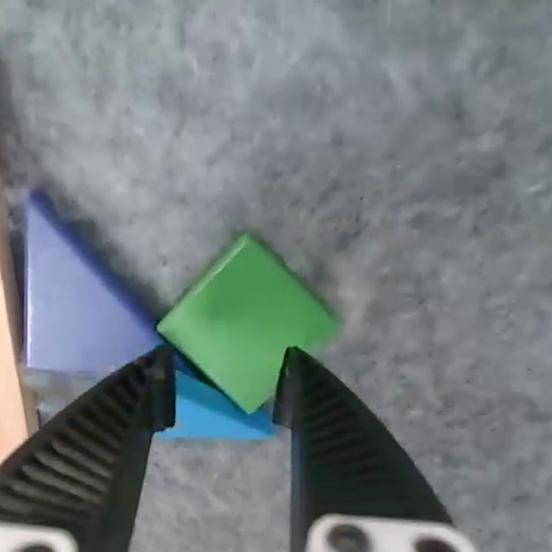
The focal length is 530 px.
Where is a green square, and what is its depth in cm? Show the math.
Pixel: (249, 309)
Opposite edges: (203, 370), (295, 277)
Apparent span = sqrt((295 - 203)^2 + (370 - 277)^2) = 131 px
Physical span ≈ 3.7 cm
Depth = focal length * physical span / apparent span = 530 * 3.7 / 131 = 15.0 cm
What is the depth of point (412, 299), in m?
0.146
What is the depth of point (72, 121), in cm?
13.0
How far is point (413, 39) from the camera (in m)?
0.124
